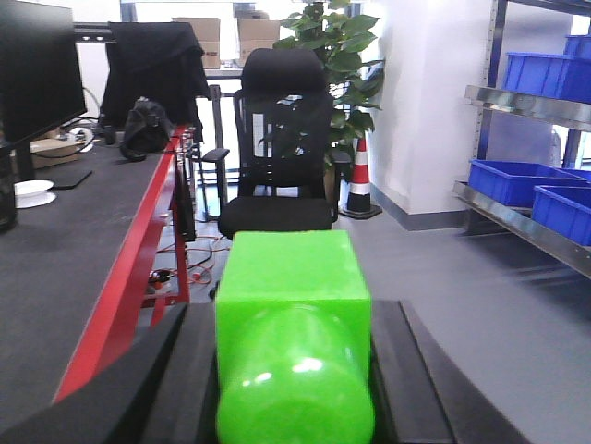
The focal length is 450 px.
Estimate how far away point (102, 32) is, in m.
1.745
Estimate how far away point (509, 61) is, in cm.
204.7
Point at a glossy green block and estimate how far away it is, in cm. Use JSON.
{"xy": [294, 302], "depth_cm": 9.0}
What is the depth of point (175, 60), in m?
1.863
